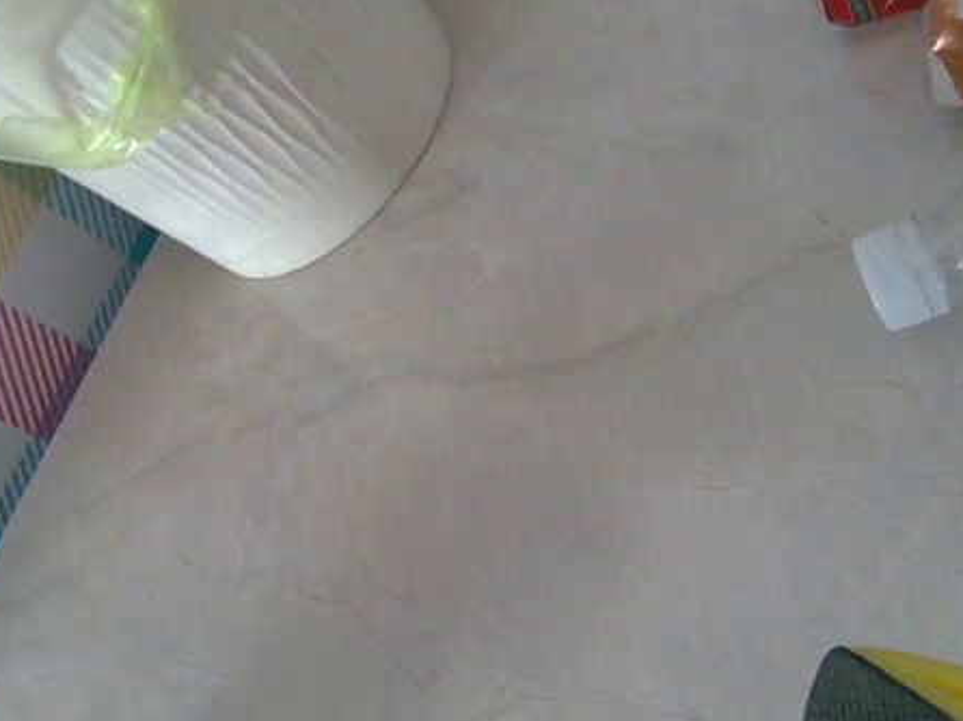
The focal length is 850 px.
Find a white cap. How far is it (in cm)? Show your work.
Position in the image: (894, 262)
Endpoints: (879, 228), (922, 323)
Size in pixels = sqrt((922 - 879)**2 + (323 - 228)**2) = 104 px
True size ~ 3.2 cm
Distance from the camera = focal length * true size / size in pixels = 850 * 3.2 / 104 = 26.2 cm
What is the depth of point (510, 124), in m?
0.470
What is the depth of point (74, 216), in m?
0.717
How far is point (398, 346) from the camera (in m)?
0.450
